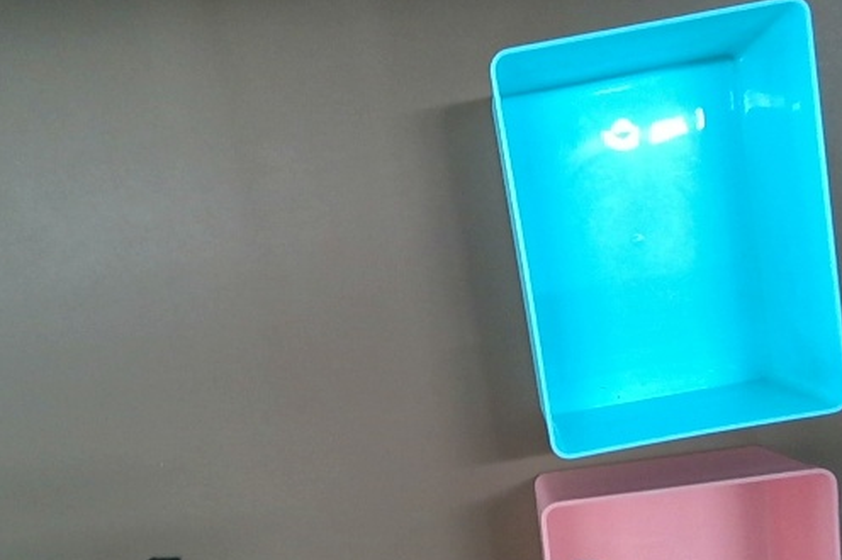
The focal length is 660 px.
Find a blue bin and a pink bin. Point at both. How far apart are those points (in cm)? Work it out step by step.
Blue bin: pixel (664, 141), depth ≈ 58.7 cm
Pink bin: pixel (717, 543), depth ≈ 63.0 cm
Gap across the image ≈ 38.1 cm
Depth gap = 63.0 − 58.7 = 4.3 cm
Distance = √(gap across the image² + depth gap²) = √(38.1² + 4.3²) = 38.3 cm
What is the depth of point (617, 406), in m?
0.609
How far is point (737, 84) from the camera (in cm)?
57.9
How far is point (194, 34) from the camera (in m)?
0.578
